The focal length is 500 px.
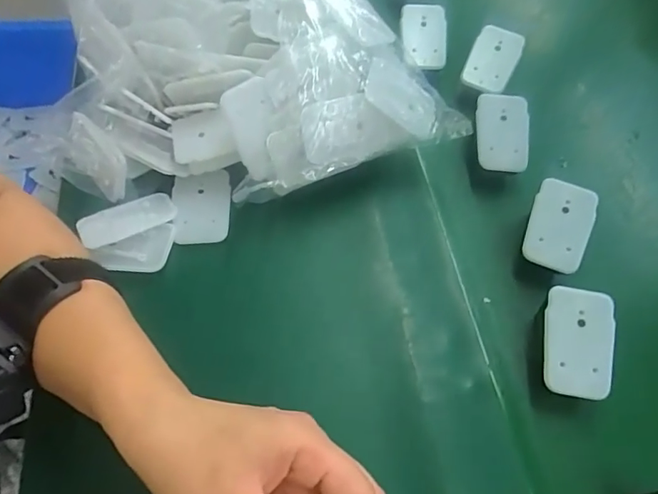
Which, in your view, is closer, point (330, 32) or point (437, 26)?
point (330, 32)

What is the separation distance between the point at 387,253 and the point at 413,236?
2.5 cm

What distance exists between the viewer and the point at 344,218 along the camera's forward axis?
0.393 m

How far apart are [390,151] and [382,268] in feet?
0.301

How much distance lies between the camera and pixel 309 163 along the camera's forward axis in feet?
1.209

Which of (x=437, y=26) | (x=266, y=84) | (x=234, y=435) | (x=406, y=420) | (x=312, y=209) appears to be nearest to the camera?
(x=234, y=435)

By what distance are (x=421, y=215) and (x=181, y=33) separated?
221mm

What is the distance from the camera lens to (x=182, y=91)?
0.380m

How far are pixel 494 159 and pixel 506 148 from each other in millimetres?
13

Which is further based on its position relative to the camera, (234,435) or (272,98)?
(272,98)

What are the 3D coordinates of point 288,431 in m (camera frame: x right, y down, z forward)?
(-0.018, 0.082, 0.222)

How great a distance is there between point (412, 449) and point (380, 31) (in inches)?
11.39

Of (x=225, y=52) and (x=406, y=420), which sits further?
(x=225, y=52)

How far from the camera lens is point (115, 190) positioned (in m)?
0.386

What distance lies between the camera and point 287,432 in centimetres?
22.2

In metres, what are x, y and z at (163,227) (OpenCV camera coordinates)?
(-0.123, -0.015, 0.373)

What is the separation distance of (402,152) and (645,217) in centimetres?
20.7

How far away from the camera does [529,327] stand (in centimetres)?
36.4

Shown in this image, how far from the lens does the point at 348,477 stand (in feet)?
0.715

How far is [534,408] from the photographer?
13.11 inches

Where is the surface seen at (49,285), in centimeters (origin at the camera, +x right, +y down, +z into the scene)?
(-14.8, 2.0, 26.6)

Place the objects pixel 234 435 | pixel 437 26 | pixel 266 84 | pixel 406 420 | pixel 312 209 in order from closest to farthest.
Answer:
1. pixel 234 435
2. pixel 406 420
3. pixel 266 84
4. pixel 312 209
5. pixel 437 26

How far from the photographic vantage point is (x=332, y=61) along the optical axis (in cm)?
36.1
